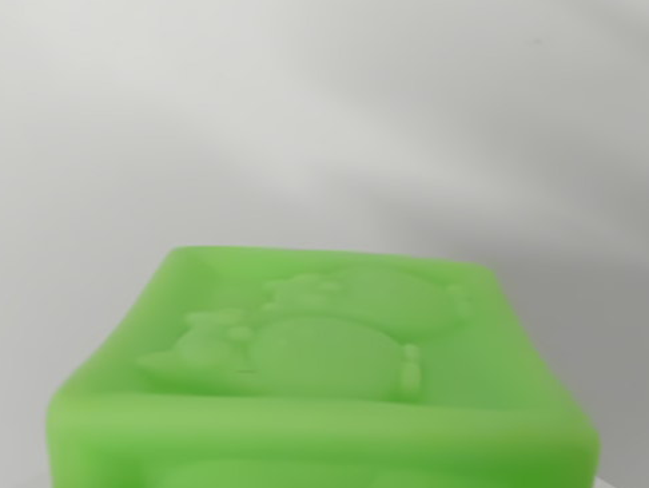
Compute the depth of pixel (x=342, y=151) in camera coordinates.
About 8.2 inches
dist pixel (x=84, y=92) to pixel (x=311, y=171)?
About 2.8 inches
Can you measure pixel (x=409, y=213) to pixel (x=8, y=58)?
About 5.1 inches
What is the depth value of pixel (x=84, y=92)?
About 8.1 inches
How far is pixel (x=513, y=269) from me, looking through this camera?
About 8.6 inches
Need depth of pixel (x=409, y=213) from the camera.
About 8.4 inches
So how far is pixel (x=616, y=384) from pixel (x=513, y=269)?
About 2.2 inches
